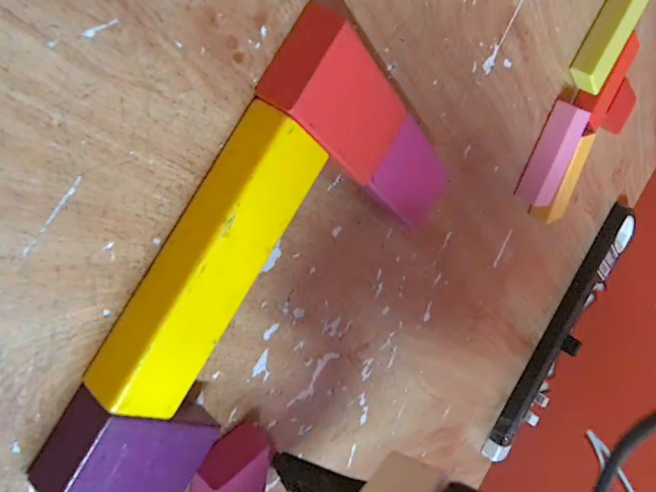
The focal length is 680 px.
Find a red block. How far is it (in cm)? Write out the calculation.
Pixel: (344, 90)
Edge pixels: (306, 130), (371, 55)
Apparent span = √((371 − 306)² + (130 − 55)²) = 99 px
True span ≈ 3.0 cm
Distance = focal length × true span / apparent span = 680 × 3.0 / 99 = 20.6 cm
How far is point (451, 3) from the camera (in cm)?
26.1
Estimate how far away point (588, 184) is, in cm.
55.0
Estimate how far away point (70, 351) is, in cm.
18.1
